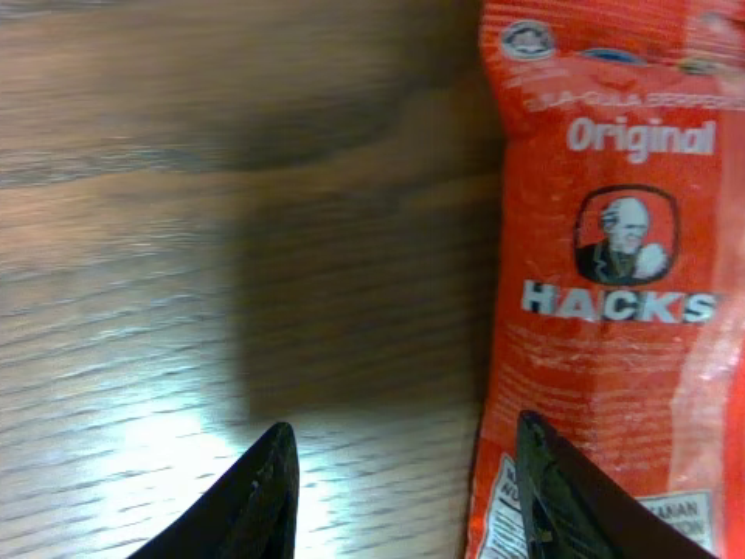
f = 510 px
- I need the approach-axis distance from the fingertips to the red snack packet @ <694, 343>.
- 0.6 in
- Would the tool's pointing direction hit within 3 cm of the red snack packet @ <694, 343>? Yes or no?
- no
